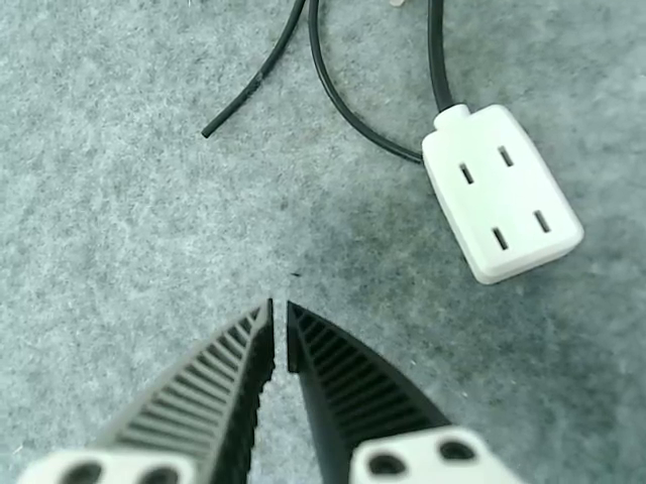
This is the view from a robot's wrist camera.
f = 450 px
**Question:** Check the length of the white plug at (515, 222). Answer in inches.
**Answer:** 2.3in

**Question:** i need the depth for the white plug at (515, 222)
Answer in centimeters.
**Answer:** 12.9cm

